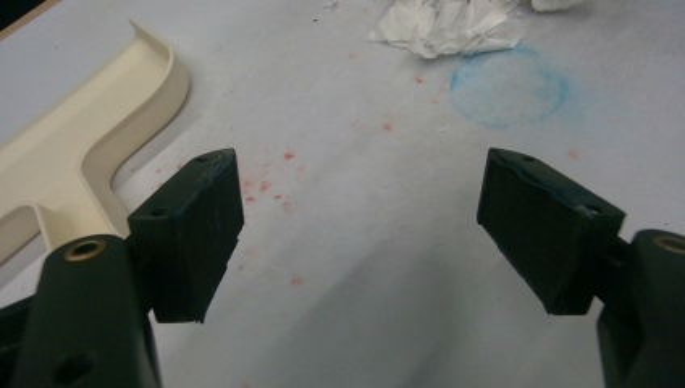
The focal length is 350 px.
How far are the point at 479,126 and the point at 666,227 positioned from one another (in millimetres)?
67

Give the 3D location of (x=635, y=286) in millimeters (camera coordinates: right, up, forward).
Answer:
(51, -16, 60)

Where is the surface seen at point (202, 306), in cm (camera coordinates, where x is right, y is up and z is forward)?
(-3.2, -2.6, 8.0)

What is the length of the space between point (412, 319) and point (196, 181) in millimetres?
77

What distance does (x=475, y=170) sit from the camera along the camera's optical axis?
0.132 metres

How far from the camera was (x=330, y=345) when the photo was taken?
11.5cm

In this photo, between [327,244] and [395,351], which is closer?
[395,351]

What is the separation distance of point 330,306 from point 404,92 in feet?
0.324

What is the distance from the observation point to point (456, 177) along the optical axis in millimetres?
133

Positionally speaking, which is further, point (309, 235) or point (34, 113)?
point (34, 113)

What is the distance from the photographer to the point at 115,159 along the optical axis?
0.178 meters

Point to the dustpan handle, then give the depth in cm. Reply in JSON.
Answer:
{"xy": [65, 186], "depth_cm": 18.8}

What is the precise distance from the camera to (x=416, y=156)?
14.2cm

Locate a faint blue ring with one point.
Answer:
(508, 84)

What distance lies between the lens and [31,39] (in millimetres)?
299

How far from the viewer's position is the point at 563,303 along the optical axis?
0.244 ft

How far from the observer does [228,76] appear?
7.88 inches

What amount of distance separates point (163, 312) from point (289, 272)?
0.057m
